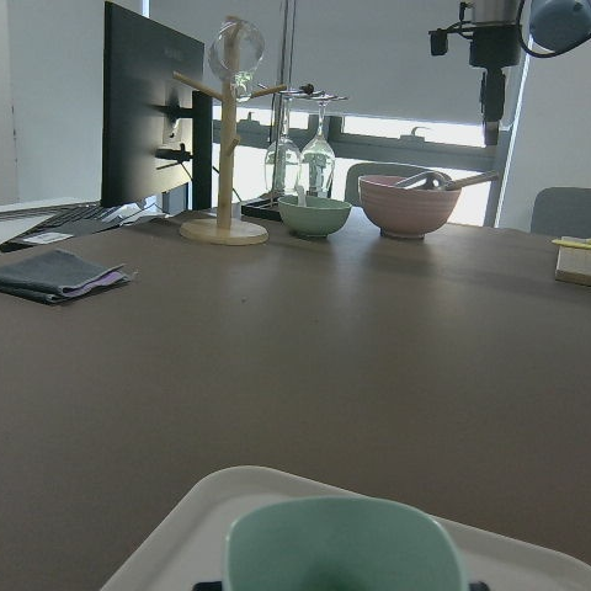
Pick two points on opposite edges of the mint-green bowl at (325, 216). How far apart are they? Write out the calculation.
True size ≈ 11.7 cm
Edge pixels: (281, 216), (347, 216)
Size in pixels = 347 - 281 = 66 px
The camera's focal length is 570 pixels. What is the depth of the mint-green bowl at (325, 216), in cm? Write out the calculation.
Distance from the camera = focal length · true size / size in pixels = 570 · 11.7 / 66 = 101.0 cm
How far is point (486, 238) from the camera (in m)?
1.142
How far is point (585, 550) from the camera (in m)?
0.310
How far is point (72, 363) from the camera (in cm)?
47.0
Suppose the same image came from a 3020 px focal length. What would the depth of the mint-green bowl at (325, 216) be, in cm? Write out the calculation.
Distance from the camera = focal length · true size / size in pixels = 3020 · 11.7 / 66 = 535.4 cm
